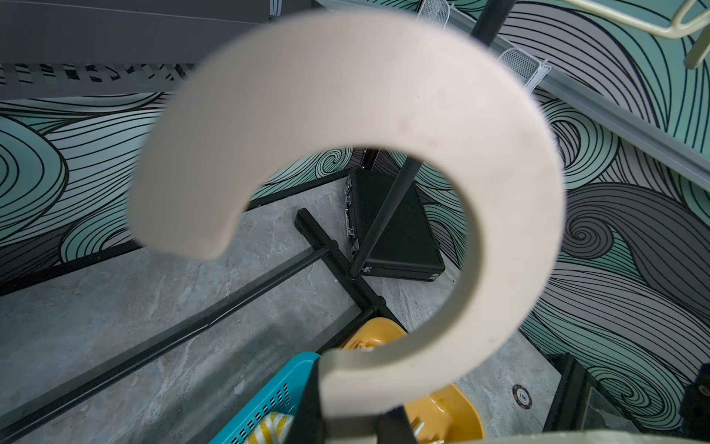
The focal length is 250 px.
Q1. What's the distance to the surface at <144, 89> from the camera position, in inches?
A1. Around 9 inches.

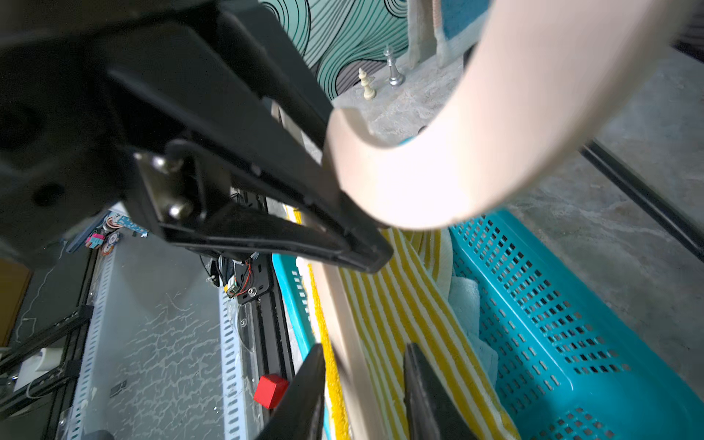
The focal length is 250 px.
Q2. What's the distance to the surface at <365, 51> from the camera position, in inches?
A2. Around 23 inches.

